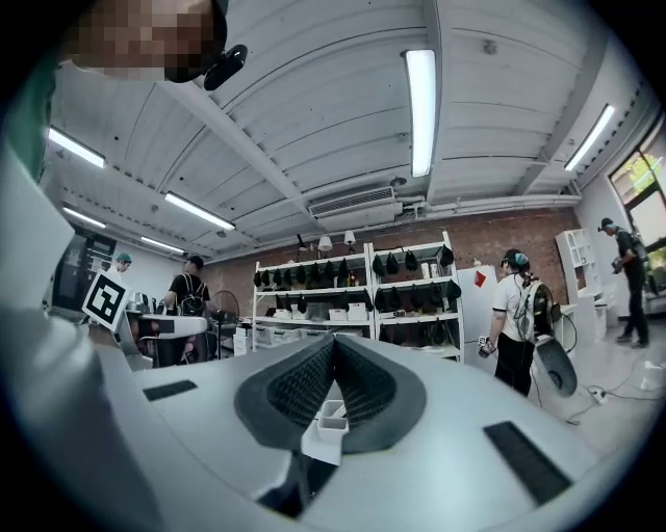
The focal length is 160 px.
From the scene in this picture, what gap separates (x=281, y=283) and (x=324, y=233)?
1.342m

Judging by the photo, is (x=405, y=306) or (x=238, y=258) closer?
(x=405, y=306)

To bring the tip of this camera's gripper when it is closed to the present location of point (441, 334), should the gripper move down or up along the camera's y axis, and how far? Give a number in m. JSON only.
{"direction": "down", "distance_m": 0.777}

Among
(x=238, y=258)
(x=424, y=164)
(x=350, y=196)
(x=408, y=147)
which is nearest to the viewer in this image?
(x=424, y=164)

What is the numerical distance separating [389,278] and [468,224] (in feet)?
5.756

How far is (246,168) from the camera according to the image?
180.7cm

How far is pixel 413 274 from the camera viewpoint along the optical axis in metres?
2.331

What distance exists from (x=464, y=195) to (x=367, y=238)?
204.0cm

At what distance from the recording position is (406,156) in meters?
1.707

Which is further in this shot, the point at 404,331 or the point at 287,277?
the point at 287,277

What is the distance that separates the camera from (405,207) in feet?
7.503

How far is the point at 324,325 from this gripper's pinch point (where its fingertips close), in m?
2.421

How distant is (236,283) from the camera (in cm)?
392.2

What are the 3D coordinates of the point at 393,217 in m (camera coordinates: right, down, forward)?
(1.001, -0.733, 2.529)

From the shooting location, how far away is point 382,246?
2.749 meters

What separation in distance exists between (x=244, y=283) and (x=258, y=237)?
127.8 cm

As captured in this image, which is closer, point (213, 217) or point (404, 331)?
point (404, 331)

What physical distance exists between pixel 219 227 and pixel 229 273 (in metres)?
1.573

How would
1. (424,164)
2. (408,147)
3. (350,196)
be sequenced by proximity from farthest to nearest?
1. (350,196)
2. (408,147)
3. (424,164)

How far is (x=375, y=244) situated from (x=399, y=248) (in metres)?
0.891

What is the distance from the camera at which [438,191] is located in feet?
7.535

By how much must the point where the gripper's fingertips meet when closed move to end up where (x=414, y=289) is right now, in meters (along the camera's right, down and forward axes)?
(0.944, 0.285, 1.609)

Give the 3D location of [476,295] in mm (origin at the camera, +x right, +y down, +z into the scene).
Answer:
(1688, 419, 1485)

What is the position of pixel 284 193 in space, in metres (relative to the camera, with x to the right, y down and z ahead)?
(-0.738, -0.985, 2.146)

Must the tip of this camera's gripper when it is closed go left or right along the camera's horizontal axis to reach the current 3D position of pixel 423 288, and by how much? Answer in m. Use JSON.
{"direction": "right", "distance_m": 1.088}

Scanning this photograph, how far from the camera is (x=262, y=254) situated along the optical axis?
3.790 metres

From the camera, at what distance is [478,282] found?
1.509 meters
